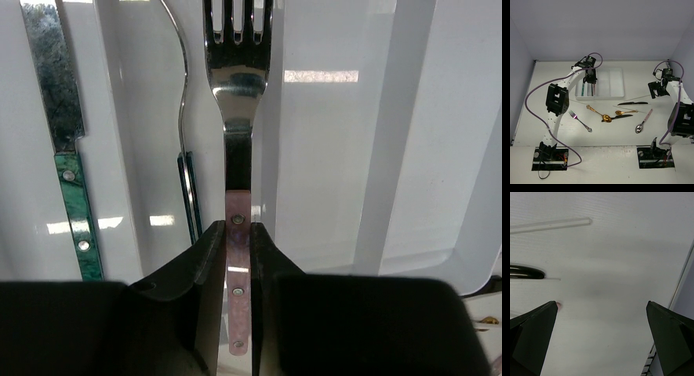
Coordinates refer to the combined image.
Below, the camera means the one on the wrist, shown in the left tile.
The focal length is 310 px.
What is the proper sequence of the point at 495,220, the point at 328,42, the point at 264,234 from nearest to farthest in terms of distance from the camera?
1. the point at 264,234
2. the point at 328,42
3. the point at 495,220

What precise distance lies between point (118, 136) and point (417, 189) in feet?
0.703

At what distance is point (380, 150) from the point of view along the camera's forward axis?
0.698ft

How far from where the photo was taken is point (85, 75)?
0.507ft

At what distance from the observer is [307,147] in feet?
0.651

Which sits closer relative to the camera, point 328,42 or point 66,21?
point 66,21

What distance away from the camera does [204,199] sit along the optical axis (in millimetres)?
195

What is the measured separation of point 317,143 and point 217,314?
129 mm

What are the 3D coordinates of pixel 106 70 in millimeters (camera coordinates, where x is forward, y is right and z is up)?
(155, -72, 63)

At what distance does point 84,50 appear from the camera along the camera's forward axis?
0.493 feet

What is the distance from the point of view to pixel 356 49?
180 mm

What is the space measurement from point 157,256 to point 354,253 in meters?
0.153

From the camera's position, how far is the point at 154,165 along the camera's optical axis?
180 mm

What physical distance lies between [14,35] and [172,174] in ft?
0.325

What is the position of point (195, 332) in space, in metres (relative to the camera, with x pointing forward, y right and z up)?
(0.070, -0.012, -0.032)

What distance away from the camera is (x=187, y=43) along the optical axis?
0.157 m

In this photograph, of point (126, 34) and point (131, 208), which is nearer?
point (126, 34)

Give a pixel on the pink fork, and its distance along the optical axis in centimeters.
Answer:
(238, 156), 13.2 centimeters

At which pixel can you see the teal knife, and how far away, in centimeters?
(66, 156), 16.6 centimeters
